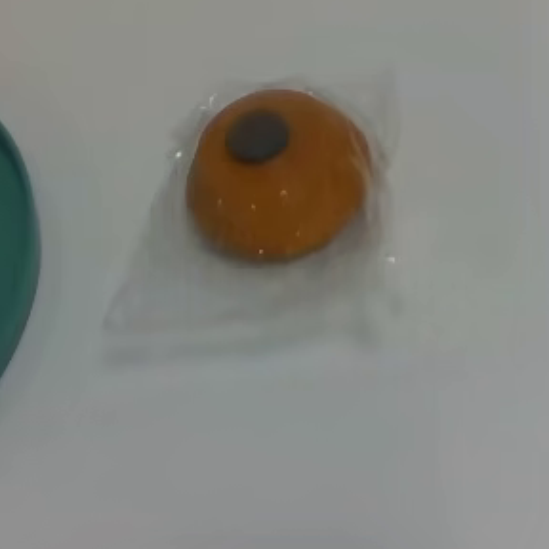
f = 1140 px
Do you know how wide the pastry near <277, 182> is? 2.6 in
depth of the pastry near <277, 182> 16.3 in
